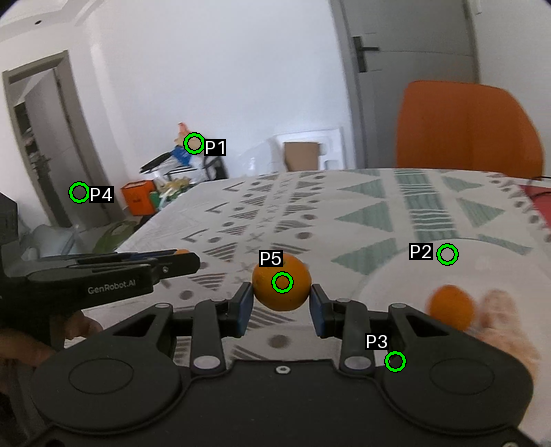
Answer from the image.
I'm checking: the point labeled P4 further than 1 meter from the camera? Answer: yes
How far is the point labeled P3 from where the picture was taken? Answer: Roughly 0.054 meters.
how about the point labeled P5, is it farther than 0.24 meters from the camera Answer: no
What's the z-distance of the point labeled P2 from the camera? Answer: 0.204 meters from the camera.
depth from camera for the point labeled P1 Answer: Depth: 1.780 meters.
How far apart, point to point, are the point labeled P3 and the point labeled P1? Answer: Somewhere around 1.979 meters.
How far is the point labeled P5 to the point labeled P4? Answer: Estimated: 3.251 meters.
